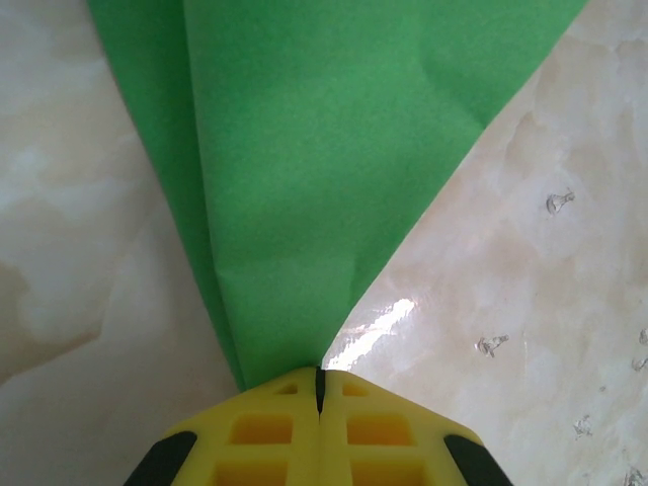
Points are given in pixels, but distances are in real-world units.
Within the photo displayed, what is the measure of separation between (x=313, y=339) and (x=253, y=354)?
0.049 ft

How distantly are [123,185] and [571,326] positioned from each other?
14.3 centimetres

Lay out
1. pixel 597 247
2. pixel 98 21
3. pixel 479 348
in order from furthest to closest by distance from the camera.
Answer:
pixel 597 247, pixel 479 348, pixel 98 21

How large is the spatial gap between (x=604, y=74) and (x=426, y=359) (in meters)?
0.122

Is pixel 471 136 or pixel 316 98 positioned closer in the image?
pixel 316 98

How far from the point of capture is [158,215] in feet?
0.271

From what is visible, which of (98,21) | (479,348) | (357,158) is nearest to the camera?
(98,21)

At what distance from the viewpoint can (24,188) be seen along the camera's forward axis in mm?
73

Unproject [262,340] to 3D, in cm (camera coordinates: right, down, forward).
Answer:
(-1.2, 2.2, 9.1)

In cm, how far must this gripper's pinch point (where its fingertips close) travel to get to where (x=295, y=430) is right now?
3.0

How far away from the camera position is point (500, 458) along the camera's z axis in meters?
0.122

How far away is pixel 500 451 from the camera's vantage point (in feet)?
0.401

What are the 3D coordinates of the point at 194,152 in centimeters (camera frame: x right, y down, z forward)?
(-2.6, -2.0, 8.5)

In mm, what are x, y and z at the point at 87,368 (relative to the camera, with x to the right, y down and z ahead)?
(-45, 24, 78)

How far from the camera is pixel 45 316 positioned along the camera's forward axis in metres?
0.075

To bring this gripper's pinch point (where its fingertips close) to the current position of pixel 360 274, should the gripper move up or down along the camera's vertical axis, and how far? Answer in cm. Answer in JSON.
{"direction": "up", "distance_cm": 2.7}

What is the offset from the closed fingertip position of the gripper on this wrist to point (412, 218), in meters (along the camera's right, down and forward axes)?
(0.025, -0.042, 0.015)

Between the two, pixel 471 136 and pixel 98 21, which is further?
pixel 471 136

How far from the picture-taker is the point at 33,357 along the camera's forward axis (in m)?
0.074

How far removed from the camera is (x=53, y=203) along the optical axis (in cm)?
7.5

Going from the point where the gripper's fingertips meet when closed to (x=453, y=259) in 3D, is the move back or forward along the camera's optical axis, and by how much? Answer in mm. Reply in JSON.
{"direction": "forward", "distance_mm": 20}

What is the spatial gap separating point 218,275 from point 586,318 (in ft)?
0.420

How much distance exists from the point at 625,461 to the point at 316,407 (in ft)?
0.481

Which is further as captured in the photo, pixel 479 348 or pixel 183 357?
pixel 479 348

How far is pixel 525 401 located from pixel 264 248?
0.100 metres

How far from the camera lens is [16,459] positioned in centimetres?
7.3

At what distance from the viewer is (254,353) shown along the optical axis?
91 mm
